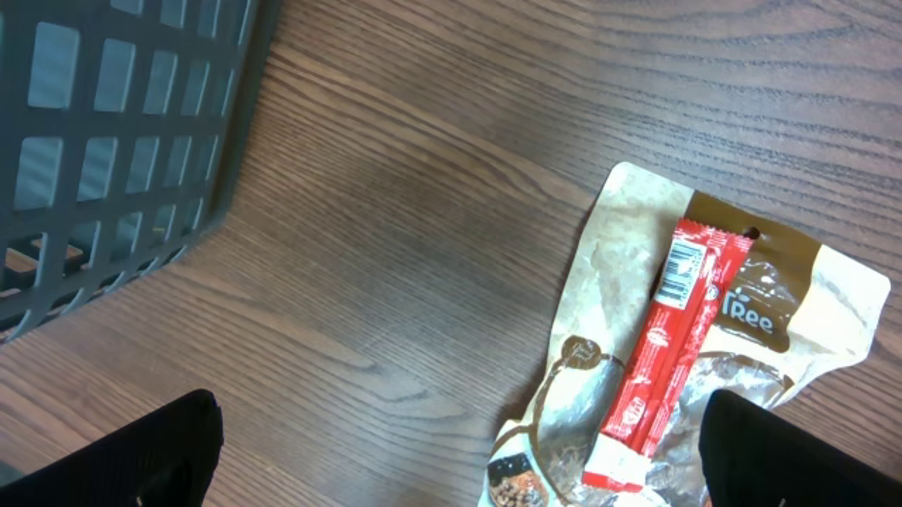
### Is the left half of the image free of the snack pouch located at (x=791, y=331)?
yes

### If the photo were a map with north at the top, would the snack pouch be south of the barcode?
yes

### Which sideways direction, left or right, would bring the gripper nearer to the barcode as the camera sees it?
right

